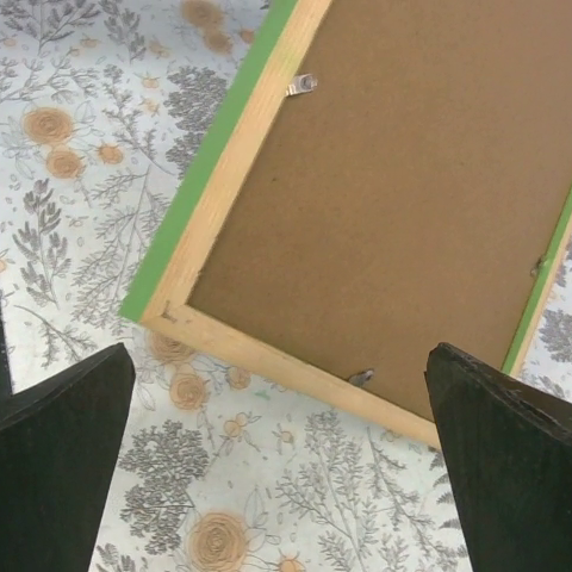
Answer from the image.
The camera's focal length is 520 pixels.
1. Quick one: lateral offset from the jaws to the floral cloth at pixel 266,483? Tell me briefly.
Around 0.4 inches to the left.
2. How far should you strafe to line up with the small metal clip at pixel 305,82? Tell me briefly.
Close to 0.5 inches to the right.
3. Compute the depth of the floral cloth at pixel 266,483 in camera coordinates. Tell me briefly.
Roughly 14.6 inches.
